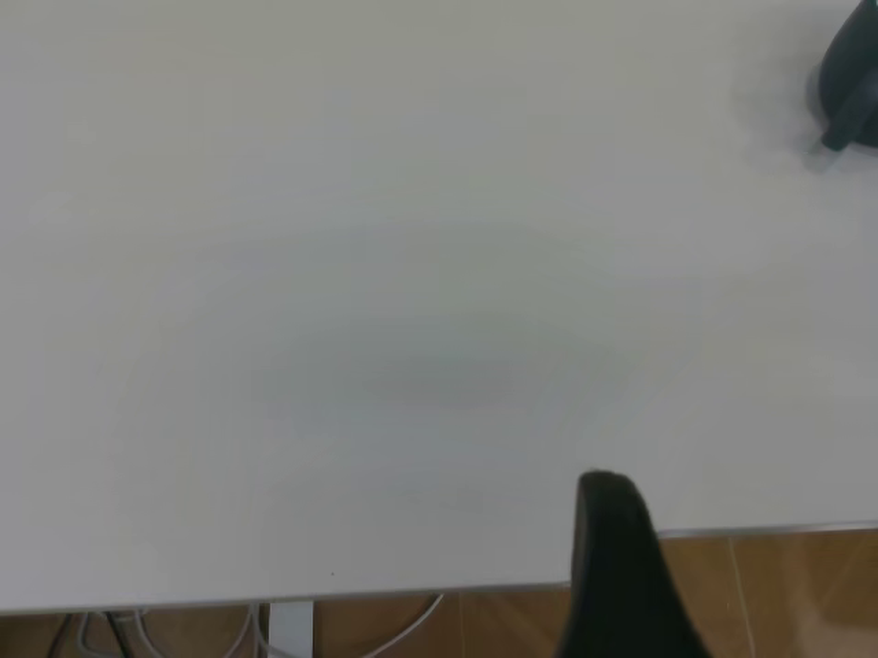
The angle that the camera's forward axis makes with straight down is 27°.
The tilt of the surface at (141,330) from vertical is 90°.
